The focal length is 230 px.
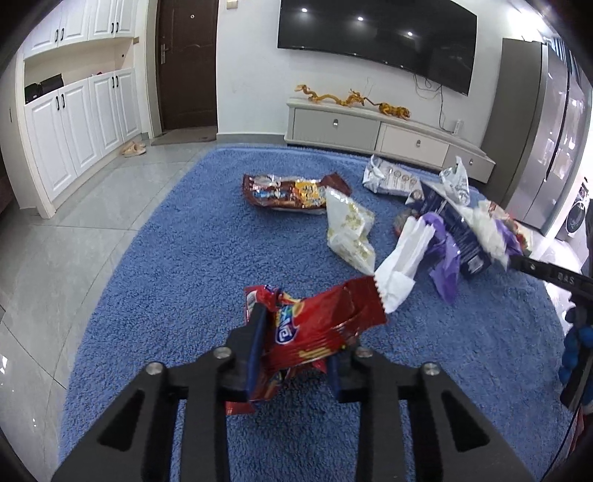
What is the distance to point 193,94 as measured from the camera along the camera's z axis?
183.9 centimetres

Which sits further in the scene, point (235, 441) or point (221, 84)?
point (221, 84)

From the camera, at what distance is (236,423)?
10.5 cm

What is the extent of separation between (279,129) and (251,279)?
1.755 metres

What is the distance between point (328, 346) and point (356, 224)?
132 mm

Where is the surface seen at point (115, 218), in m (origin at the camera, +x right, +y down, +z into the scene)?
(-0.980, -0.177, 0.967)

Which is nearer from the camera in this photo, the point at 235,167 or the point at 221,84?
the point at 235,167

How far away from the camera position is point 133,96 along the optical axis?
1539 millimetres

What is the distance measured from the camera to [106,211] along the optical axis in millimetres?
1003

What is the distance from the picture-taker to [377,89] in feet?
4.324

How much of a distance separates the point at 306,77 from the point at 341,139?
0.561 meters

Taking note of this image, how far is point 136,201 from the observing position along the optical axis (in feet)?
3.541

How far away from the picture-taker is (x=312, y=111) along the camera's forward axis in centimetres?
126.3

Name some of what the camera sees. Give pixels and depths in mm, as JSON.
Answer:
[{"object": "crumpled red foil snack bag", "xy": [319, 326], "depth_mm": 87}]

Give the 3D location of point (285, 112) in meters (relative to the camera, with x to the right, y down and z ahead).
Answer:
(-0.058, -1.059, 1.529)

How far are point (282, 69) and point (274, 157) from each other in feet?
4.846

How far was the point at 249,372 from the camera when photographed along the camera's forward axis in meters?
0.071

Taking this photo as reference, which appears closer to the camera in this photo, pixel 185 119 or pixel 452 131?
pixel 452 131
